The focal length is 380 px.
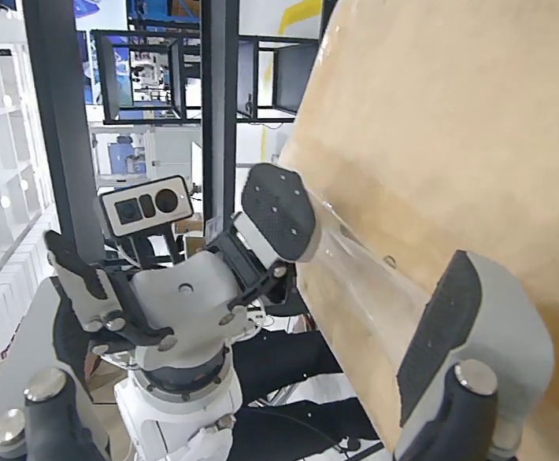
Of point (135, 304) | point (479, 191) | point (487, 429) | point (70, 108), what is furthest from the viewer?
point (70, 108)

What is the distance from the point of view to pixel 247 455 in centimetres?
95.9

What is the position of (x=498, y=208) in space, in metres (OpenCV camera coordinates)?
(0.075, -0.006, 0.135)

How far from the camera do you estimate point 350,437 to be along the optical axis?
42.88 inches

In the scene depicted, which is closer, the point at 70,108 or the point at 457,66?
the point at 457,66

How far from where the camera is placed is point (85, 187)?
816mm

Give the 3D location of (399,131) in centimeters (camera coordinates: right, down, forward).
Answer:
(5.6, -4.6, 18.6)

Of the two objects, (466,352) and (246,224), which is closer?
(466,352)

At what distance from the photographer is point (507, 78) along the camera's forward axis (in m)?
0.13

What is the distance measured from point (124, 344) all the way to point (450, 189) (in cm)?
18.1

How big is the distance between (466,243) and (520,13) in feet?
0.27

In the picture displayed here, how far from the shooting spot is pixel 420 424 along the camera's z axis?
71mm

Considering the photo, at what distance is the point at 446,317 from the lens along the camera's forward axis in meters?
0.09

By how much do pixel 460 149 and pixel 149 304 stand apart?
0.564 ft

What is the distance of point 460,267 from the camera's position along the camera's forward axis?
0.311 ft

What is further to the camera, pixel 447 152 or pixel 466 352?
pixel 447 152

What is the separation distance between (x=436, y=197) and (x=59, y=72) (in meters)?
0.76

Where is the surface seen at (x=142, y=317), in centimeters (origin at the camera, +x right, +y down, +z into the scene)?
(-7.5, 4.9, 20.1)

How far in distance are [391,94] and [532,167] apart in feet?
0.29

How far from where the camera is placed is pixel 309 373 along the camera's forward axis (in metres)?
1.13

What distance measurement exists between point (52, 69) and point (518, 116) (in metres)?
0.74

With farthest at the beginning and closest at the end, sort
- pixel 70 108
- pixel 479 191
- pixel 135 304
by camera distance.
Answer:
pixel 70 108
pixel 135 304
pixel 479 191

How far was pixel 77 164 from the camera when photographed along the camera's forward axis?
0.76m
